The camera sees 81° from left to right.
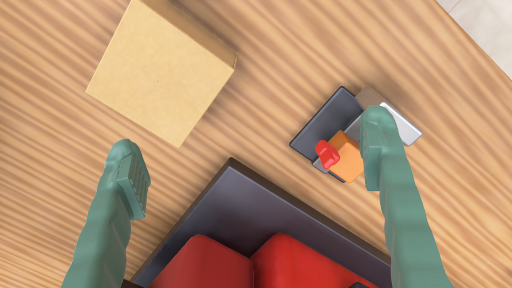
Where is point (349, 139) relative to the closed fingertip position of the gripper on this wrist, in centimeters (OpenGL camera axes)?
(12.1, 0.7, -20.2)

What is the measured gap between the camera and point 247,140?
16.97 inches

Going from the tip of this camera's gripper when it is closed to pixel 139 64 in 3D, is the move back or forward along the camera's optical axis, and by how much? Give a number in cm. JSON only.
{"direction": "forward", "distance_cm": 12.0}

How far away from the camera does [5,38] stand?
366 millimetres

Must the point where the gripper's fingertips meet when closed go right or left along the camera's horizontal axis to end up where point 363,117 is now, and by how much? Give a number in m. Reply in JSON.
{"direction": "right", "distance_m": 0.060}

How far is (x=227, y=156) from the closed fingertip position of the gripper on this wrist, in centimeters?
27.0

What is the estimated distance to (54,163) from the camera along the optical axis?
17.63 inches

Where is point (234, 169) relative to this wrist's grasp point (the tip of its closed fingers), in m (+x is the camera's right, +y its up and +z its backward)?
(-0.027, -0.034, -0.243)

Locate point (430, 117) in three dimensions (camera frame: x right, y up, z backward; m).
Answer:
(0.242, 0.037, -0.416)

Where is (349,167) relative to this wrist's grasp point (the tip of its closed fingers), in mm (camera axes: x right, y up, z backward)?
(121, -28, -201)

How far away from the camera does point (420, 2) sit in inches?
13.74

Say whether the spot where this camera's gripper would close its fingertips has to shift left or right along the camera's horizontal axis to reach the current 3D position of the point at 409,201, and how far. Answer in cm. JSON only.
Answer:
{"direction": "right", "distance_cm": 5.5}

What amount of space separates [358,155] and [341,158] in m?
0.021

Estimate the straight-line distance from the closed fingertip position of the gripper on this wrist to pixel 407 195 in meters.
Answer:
0.093

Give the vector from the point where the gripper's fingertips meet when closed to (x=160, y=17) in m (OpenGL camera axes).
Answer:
(-0.085, 0.118, -0.100)

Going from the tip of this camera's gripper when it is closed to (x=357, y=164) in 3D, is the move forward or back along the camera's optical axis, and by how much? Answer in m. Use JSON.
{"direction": "forward", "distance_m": 0.199}

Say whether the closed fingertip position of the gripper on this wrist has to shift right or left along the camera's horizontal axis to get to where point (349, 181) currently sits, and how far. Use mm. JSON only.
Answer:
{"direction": "right", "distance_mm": 124}

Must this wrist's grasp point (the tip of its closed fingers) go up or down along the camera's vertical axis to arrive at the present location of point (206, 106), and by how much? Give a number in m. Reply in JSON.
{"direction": "up", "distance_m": 0.041}

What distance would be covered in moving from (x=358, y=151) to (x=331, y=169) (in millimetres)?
40

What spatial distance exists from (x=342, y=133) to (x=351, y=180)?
0.062 m
